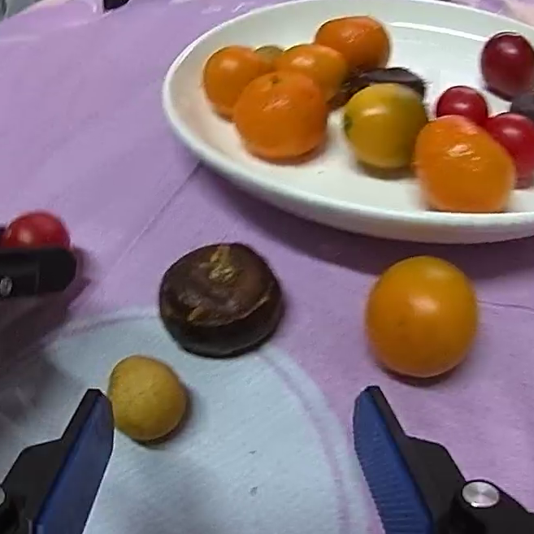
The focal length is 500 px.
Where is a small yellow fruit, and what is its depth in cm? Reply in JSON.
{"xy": [148, 397], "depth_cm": 14.3}
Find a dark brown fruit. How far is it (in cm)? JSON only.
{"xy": [221, 298], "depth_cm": 16.2}
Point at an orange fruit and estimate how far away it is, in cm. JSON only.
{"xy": [420, 314], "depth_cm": 13.9}
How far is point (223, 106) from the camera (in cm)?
24.5
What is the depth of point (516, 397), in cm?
14.1
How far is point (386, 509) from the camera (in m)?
0.090
